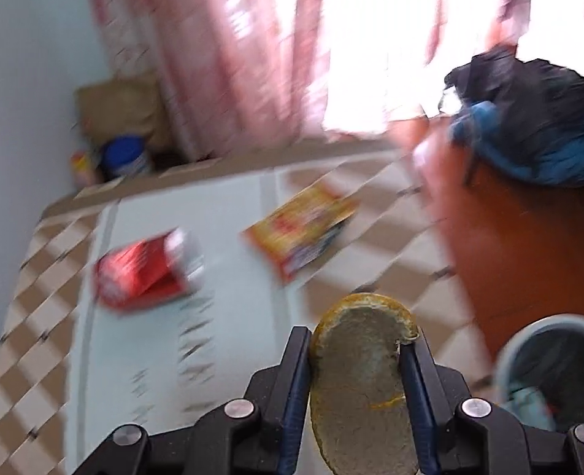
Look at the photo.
Question: Looking at this photo, what's the depth of the spot at (61, 274) in centimetres?
Answer: Approximately 43.3 cm.

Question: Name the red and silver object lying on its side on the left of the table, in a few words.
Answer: a crushed red can

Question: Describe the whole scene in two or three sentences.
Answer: A gripper with black fingers reaches over a table with a pale surface and a brown-and-white checkered pattern, where a red can and a shiny yellow and red packet lie. Pink curtains hang in front of a bright window behind the table. To the right are a reddish-brown floor, a dark bundle near the window and part of a round, pale-rimmed container.

Question: What is the depth value of the desk at (230, 375) in centimetres?
Answer: Its depth is about 32.6 cm.

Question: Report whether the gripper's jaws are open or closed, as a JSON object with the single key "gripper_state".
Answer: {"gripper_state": "open"}

